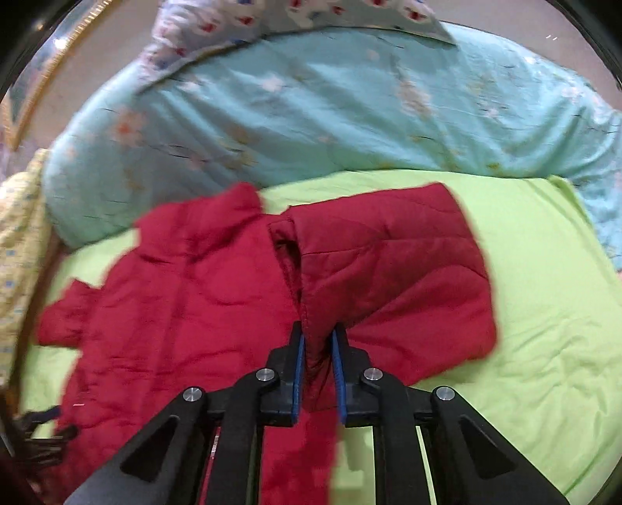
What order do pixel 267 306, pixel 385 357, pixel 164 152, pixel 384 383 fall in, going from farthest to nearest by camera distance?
pixel 164 152 → pixel 267 306 → pixel 385 357 → pixel 384 383

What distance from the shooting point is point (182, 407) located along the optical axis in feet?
0.197

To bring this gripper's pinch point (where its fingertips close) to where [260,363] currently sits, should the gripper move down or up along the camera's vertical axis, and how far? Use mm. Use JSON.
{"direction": "down", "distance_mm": 54}

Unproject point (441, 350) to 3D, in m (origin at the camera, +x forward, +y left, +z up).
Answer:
(0.144, -0.089, -0.059)

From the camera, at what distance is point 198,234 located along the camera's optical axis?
1.038ft

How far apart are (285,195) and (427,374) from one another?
327 millimetres

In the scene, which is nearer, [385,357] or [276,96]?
[385,357]

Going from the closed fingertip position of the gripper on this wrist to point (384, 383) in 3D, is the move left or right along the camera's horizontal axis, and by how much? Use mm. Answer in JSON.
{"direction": "right", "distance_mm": 23}

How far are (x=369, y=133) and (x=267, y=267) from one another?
0.247 meters

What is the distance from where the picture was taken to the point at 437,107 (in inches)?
10.90

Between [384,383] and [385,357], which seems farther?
[385,357]

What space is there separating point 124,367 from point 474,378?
0.424 m

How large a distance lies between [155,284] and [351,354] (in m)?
0.353

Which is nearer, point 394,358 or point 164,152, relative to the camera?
point 394,358

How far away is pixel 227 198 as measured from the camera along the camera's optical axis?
0.325 meters

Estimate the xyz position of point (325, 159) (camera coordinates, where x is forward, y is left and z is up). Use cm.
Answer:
(34.2, -1.6, 16.4)

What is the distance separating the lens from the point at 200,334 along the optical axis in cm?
25.6

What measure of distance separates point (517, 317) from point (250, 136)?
429 millimetres

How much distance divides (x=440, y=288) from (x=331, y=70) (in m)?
0.334

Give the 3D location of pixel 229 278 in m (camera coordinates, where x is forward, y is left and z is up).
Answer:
(0.294, 0.110, -0.016)

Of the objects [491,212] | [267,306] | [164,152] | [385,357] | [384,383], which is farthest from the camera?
[164,152]

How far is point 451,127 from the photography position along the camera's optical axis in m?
0.290

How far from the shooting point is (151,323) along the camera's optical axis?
0.282m

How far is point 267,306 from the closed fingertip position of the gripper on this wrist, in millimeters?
135

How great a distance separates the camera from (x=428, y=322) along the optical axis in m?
0.153

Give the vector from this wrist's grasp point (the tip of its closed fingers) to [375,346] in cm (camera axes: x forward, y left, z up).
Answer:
(2.0, -3.9, -1.6)

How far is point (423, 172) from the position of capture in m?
0.345
